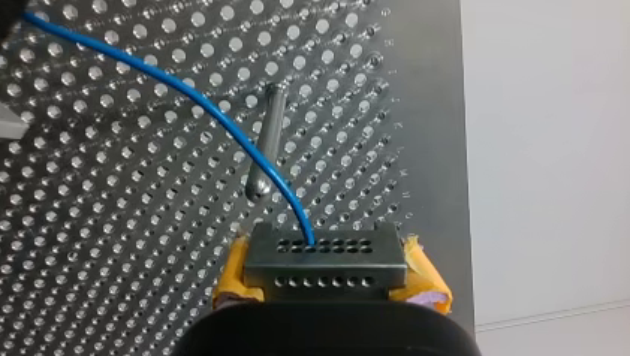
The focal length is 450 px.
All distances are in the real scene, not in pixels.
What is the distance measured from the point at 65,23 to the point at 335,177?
21.5 cm

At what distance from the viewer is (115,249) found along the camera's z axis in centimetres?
38.2

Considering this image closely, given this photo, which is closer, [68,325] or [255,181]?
[255,181]

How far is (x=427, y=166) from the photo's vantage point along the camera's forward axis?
1.159 feet

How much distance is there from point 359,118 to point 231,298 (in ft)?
0.770

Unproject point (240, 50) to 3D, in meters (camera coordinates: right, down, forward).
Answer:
(-0.051, -0.088, 0.312)

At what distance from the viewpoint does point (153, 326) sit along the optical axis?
1.364 feet

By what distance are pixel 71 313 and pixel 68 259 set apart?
60 mm

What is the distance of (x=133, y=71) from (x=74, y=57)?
0.129ft

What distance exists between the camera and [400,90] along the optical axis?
0.327m

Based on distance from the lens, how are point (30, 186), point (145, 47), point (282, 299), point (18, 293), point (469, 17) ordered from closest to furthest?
1. point (282, 299)
2. point (145, 47)
3. point (30, 186)
4. point (18, 293)
5. point (469, 17)

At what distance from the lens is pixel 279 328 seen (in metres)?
0.088

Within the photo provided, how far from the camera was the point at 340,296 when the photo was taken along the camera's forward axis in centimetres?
12.3

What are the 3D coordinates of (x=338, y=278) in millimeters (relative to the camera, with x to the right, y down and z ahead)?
(7, 28, 124)

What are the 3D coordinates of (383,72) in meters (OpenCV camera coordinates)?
(0.049, -0.075, 0.321)

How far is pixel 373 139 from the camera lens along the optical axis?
34.3 cm

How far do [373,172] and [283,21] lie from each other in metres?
0.130

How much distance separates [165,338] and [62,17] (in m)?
0.286

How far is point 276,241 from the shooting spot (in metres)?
0.131

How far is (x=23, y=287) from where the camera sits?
0.396 meters

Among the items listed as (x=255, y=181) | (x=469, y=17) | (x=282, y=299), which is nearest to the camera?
(x=282, y=299)

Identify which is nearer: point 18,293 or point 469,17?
point 18,293

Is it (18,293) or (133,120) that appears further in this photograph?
(18,293)
